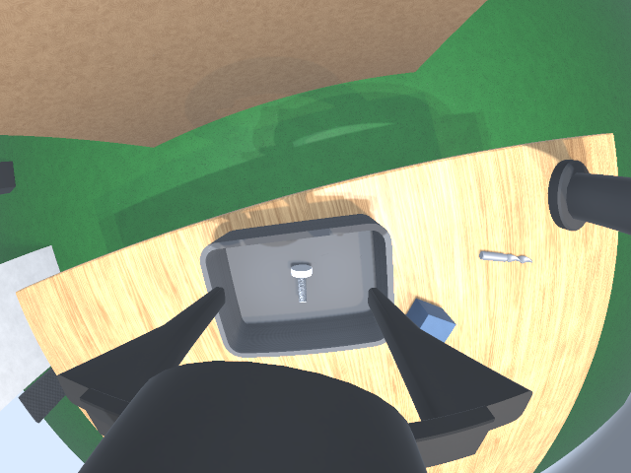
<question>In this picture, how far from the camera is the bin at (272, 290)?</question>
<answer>25.6cm</answer>
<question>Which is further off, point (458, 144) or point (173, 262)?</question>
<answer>point (458, 144)</answer>
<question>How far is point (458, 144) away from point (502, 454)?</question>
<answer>107.5cm</answer>
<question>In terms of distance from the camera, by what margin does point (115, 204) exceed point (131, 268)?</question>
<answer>75.6cm</answer>
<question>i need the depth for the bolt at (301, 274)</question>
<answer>23.2cm</answer>
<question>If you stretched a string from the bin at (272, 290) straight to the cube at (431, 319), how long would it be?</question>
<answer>15.6cm</answer>
